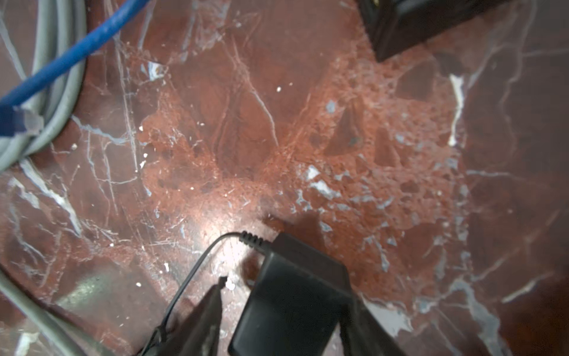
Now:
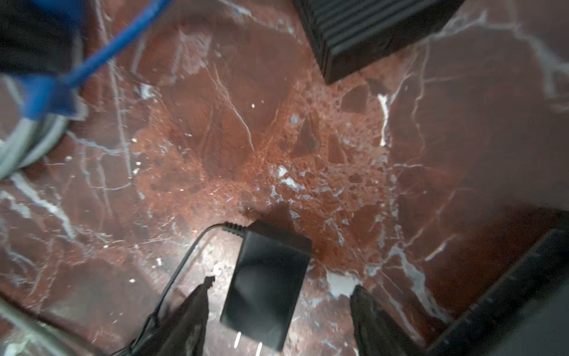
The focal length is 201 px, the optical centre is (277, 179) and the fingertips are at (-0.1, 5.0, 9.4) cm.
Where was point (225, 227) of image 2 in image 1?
[242, 238]
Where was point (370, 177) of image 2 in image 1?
[431, 187]
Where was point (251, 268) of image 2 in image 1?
[269, 297]
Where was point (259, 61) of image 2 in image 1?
[289, 32]
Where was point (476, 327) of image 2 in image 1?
out of view
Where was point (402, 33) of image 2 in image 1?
out of view
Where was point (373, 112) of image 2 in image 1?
[442, 99]
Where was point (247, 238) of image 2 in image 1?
[268, 260]
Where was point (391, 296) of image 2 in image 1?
[449, 341]
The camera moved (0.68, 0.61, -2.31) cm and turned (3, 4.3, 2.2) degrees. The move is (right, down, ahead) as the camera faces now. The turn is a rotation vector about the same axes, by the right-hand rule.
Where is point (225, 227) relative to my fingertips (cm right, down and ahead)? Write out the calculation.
Match in image 1: (242, 238)
Lens distortion: small
With the camera's turn undone = (242, 238) rotated by (-3, -4.3, -2.2) degrees = (228, 252)
Parallax in y = 252 - 227 = 25 px
Pixels from centre = 252 - 179 = 73 px
Depth = (focal length * move down - pixels from centre * move ahead) / parallax = (201 * 0.61 - 73 * (-2.31)) / 25 = (122.61 - (-168.63)) / 25 = 291.24 / 25 = 11.6 cm
Right of the camera ≈ -3.0 cm
Down from the camera ≈ 2.6 cm
From the fingertips = (right, down, depth) - fingertips = (-3.0, 2.6, 11.6) - (-0.1, 5.0, 9.4) = (-2.9, -2.4, 2.2) cm
Would the fingertips close on that exact spot? no
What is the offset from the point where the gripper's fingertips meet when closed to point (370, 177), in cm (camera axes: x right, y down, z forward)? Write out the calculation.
Match in image 1: (431, 187)
Lens distortion: small
With the camera's turn undone = (431, 187) rotated by (-3, -4.3, -2.2) degrees = (409, 192)
Parallax in x = 409 - 370 = 39 px
Pixels from centre = 409 - 277 = 132 px
Depth = (focal length * move right - pixels from centre * move ahead) / parallax = (201 * 0.68 - 132 * (-2.31)) / 39 = (136.68 - (-304.92)) / 39 = 441.6 / 39 = 11.3 cm
Right of the camera = (x - centre x) * depth / focal length = (370 - 277) * 11.3 / 201 = 5.2 cm
Down from the camera = (y - centre y) * depth / focal length = (177 - 179) * 11.3 / 201 = -0.1 cm
From the fingertips = (right, down, depth) - fingertips = (5.2, -0.1, 11.3) - (-0.1, 5.0, 9.4) = (5.3, -5.1, 1.9) cm
Would the fingertips close on that exact spot? no
